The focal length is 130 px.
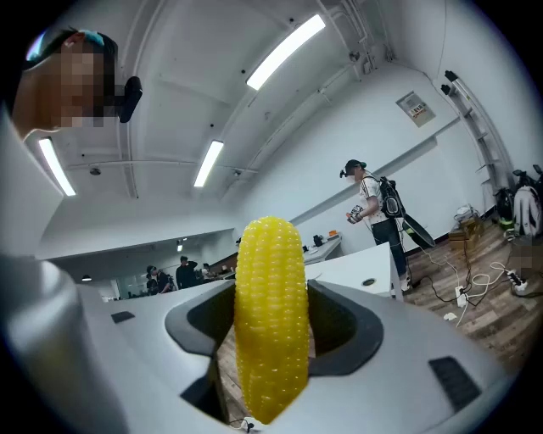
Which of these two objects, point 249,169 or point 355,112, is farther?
point 249,169

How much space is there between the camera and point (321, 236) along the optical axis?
2.434 metres

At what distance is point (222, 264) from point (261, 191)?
147.88 inches

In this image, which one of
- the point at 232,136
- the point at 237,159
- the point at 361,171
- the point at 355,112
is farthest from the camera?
the point at 237,159

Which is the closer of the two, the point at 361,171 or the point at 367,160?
the point at 361,171

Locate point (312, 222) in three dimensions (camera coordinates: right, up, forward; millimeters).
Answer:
(831, -112, 2571)

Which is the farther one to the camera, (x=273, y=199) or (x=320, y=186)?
(x=273, y=199)

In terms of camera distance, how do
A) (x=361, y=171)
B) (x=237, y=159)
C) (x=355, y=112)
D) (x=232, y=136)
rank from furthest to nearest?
(x=237, y=159)
(x=232, y=136)
(x=355, y=112)
(x=361, y=171)

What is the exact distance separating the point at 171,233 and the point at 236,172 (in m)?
2.211

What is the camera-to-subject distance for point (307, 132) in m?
2.262

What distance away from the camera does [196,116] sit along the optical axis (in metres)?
1.649

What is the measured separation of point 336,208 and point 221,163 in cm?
268.4

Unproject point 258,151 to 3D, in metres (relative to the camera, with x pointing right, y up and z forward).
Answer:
(-0.316, 1.507, 2.743)

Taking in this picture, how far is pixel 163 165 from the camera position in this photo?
7.114ft

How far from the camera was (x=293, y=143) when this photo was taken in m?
2.498

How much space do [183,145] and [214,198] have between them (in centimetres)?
203.8

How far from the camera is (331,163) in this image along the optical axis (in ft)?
6.812

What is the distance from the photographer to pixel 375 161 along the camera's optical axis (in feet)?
5.252

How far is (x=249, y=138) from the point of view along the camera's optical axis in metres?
2.449

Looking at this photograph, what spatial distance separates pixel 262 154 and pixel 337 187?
1.817 meters

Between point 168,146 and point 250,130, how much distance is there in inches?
64.53

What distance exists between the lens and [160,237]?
2503 millimetres

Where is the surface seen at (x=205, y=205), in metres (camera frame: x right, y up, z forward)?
(-2.003, 0.349, 3.621)
